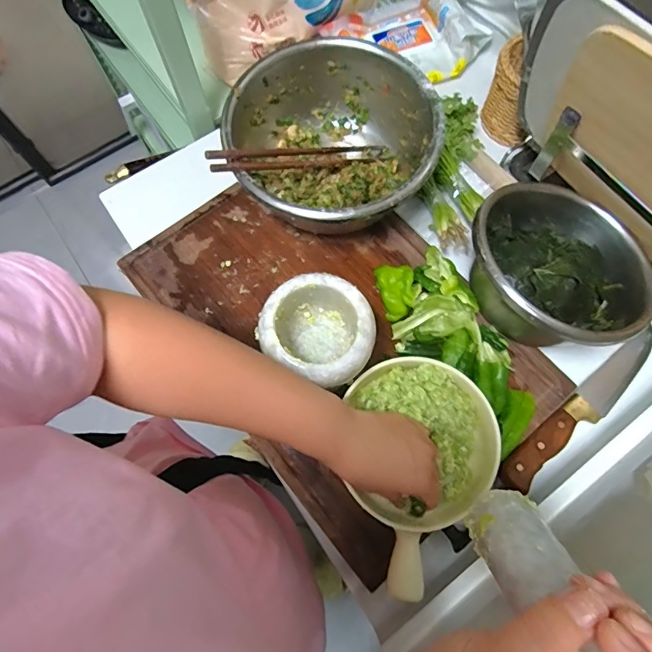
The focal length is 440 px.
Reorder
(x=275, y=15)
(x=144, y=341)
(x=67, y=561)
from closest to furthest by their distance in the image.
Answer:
(x=67, y=561) < (x=144, y=341) < (x=275, y=15)

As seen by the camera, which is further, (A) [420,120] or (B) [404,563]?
(A) [420,120]

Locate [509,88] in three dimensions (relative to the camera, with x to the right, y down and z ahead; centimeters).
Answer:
(23.2, -30.0, 55.5)

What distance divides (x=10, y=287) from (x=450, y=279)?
0.390 meters

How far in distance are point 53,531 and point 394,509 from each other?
0.283 m

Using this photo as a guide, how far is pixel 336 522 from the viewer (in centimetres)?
43.3

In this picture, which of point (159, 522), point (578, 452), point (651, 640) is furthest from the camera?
point (578, 452)

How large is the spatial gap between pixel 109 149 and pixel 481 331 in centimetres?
167.0

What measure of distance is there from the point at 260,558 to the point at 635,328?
0.401m

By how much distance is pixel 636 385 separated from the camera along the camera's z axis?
19.46 inches

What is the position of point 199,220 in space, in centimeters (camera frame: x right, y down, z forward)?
(-15.9, -13.3, 55.2)

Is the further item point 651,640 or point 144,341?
point 144,341

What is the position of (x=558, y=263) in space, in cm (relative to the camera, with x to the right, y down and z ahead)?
(23.4, -6.3, 44.1)

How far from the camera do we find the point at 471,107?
0.611 metres

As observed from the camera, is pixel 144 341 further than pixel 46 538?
Yes

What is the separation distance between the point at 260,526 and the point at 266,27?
25.20 inches

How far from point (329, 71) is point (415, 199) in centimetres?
18.9

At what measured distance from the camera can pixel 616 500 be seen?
1.490 ft

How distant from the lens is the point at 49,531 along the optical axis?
7.30 inches

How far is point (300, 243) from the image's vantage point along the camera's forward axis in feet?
1.756

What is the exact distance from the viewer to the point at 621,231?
1.516ft

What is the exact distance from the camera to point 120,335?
0.283m

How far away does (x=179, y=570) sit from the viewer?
0.228m
